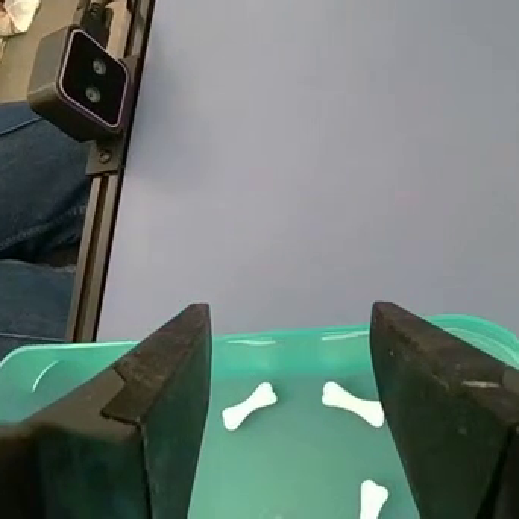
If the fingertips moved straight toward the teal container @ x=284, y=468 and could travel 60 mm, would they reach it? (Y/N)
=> N.
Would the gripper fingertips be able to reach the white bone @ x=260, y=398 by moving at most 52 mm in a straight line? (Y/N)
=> N.
